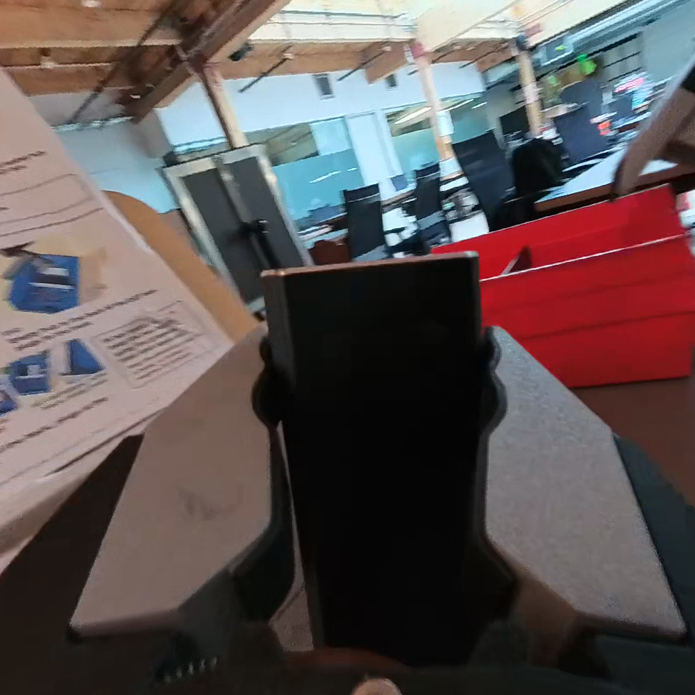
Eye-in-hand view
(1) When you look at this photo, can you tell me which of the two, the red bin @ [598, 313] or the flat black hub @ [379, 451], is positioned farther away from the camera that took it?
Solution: The red bin
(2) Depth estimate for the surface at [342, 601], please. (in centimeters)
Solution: 11.9 cm
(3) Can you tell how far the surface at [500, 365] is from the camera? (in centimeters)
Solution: 10.8 cm
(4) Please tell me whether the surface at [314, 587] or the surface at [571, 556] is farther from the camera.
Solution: The surface at [314, 587]
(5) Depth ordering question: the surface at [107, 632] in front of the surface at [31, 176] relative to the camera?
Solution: Yes
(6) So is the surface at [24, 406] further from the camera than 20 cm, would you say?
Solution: Yes
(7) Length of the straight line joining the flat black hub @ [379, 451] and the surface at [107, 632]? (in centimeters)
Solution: 6.6 cm
